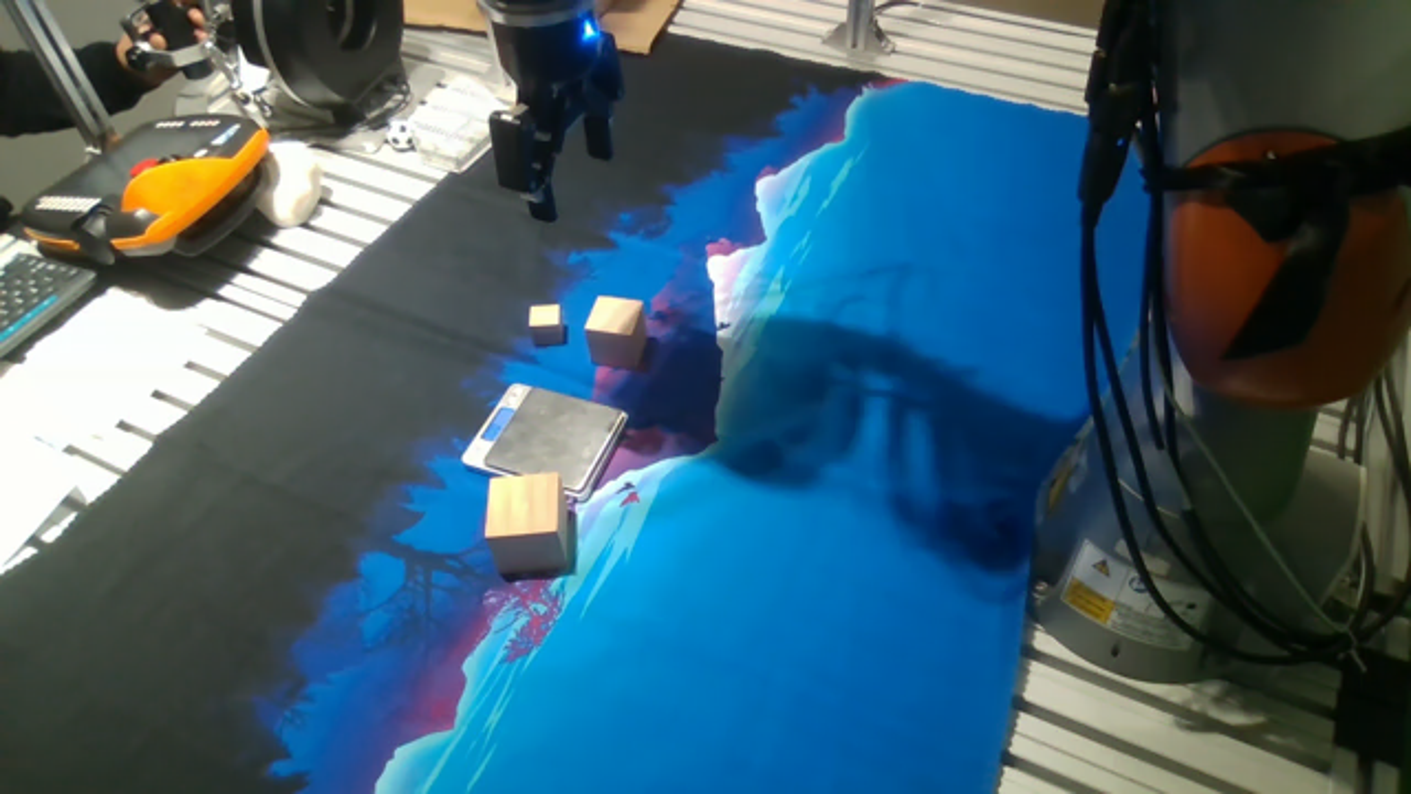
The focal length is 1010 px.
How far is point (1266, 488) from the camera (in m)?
0.64
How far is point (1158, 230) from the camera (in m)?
0.52
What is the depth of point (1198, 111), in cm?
48.1
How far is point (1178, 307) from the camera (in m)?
0.52
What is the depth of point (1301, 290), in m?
0.47
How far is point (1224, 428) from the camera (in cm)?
54.4
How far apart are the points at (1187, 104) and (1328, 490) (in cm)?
31.7
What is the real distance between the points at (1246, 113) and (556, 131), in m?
0.47
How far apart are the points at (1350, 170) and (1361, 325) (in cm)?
7.3
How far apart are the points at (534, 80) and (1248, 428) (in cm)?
51.1
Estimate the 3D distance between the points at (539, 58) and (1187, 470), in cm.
51.7
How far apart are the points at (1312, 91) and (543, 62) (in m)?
0.48
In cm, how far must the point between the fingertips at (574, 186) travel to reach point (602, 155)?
4.3
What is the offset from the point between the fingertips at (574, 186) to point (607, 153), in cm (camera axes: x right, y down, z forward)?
2.6, -3.2, 1.8
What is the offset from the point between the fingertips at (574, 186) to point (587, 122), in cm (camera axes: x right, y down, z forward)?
1.1, -5.4, 0.3
